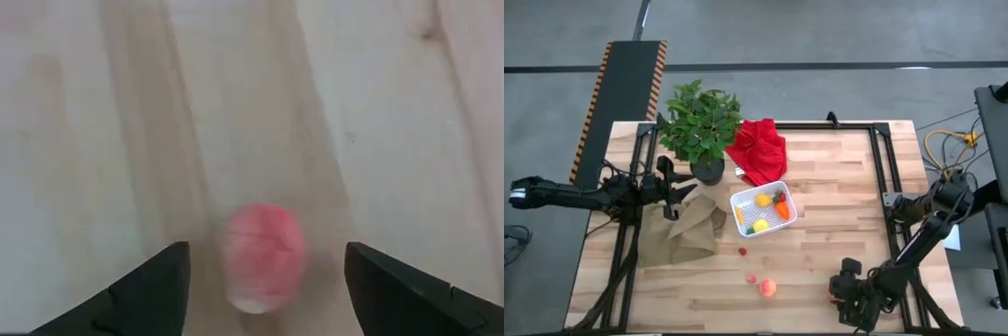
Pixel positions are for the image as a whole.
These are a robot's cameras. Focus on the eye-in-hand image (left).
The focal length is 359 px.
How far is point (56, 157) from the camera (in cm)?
12.7
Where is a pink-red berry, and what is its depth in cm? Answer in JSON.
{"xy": [262, 269], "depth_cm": 10.1}
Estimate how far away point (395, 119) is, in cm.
11.7
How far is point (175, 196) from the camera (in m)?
0.122
